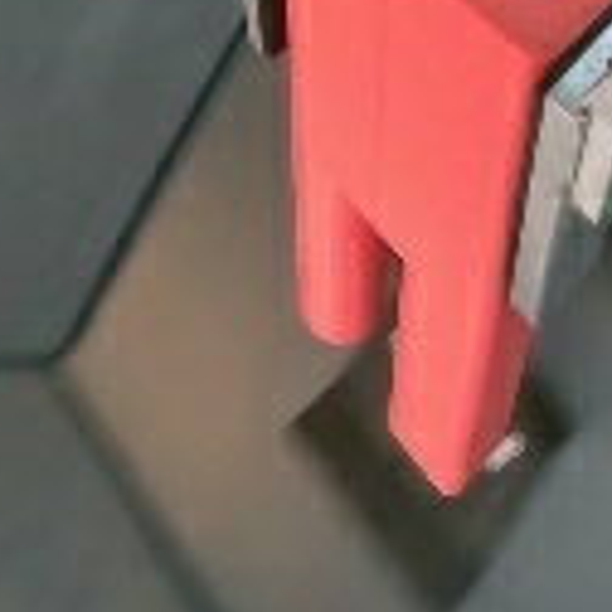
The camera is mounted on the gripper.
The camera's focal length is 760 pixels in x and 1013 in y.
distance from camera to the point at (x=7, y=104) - 49.8cm
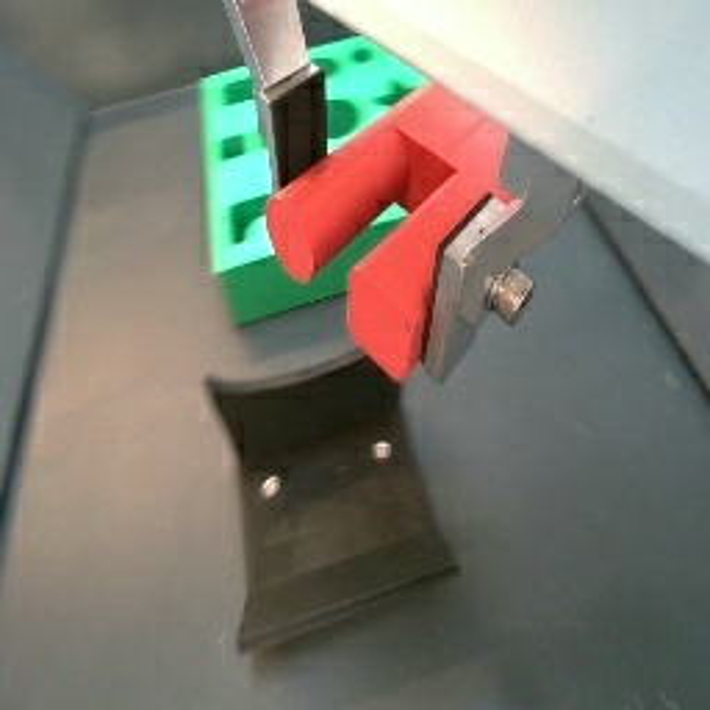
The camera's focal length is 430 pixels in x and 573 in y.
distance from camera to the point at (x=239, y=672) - 24.6cm
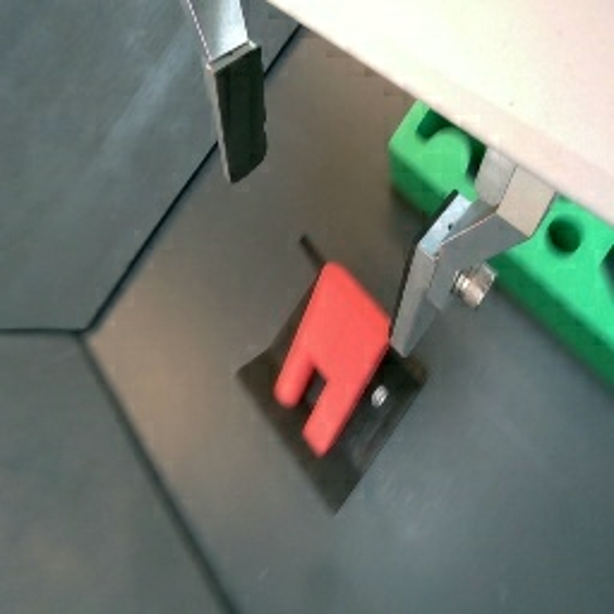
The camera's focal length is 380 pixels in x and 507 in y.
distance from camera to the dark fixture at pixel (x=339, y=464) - 30.9cm
